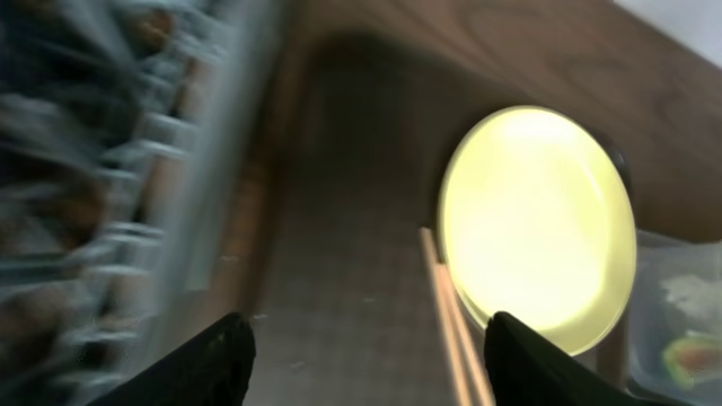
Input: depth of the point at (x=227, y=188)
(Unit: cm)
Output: 22.0
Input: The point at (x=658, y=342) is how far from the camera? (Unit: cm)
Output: 30.9
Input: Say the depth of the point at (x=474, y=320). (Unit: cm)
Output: 26.1
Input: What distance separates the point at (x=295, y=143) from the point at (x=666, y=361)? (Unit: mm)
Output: 347
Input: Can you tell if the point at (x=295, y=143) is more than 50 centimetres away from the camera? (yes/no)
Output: No
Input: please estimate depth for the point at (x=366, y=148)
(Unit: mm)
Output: 255
